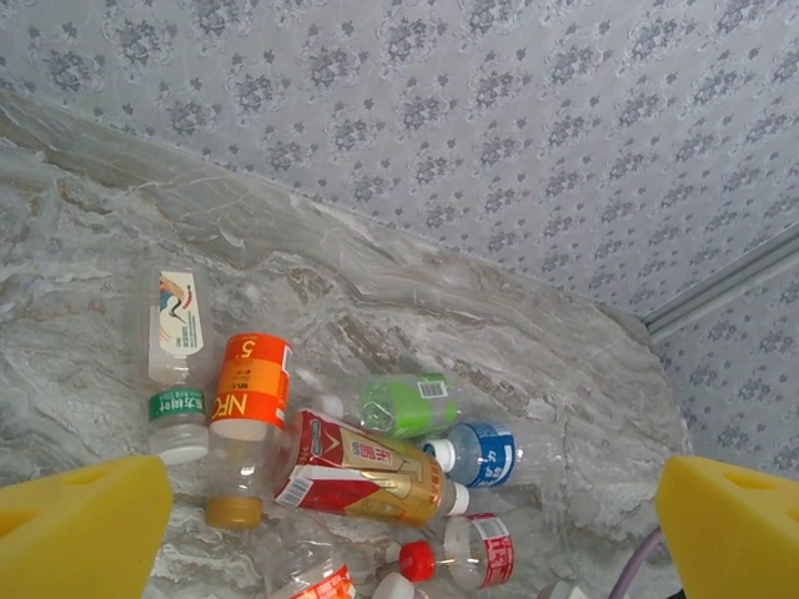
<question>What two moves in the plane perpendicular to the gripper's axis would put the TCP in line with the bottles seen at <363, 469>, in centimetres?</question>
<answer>3.7 cm left; 21.6 cm down</answer>
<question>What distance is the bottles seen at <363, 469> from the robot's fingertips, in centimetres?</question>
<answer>31.1 cm</answer>
